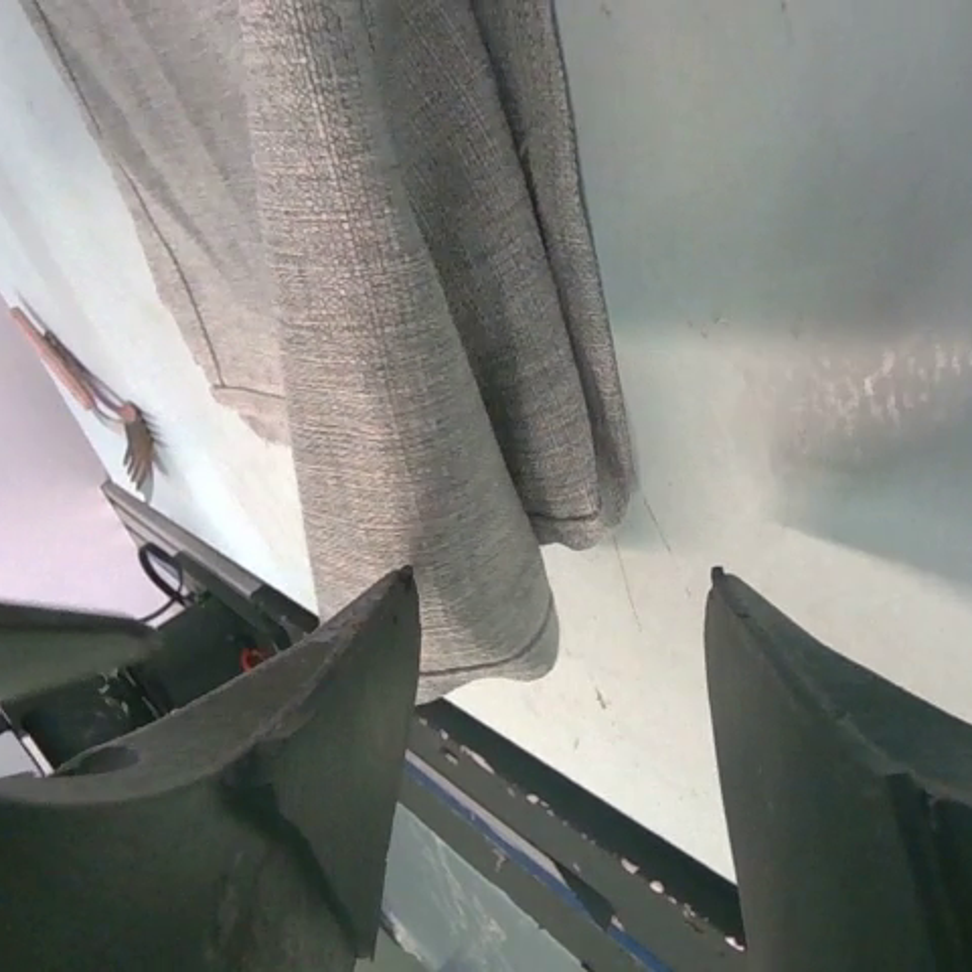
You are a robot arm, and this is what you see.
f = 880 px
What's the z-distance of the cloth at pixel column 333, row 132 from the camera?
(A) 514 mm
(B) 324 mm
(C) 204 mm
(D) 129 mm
D
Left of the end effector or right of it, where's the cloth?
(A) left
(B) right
A
